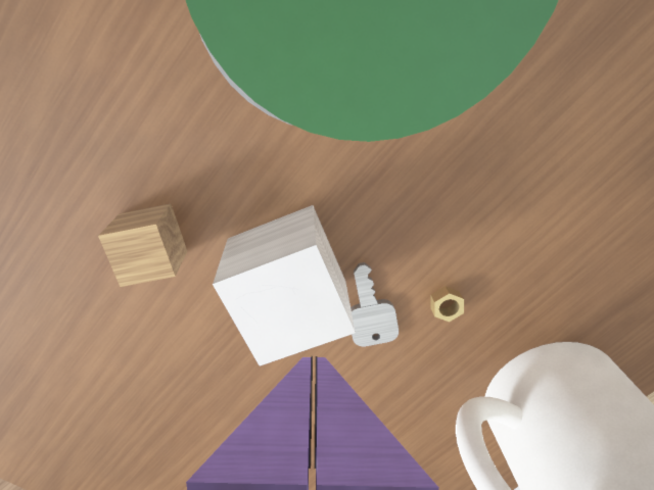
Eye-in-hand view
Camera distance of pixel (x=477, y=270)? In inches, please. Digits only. 8.3
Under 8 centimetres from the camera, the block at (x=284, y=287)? no
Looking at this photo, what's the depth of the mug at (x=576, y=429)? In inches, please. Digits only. 7.4
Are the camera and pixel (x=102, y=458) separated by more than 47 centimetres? no
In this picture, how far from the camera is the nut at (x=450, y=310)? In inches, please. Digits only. 8.5
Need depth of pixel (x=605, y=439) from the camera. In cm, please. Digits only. 18.0
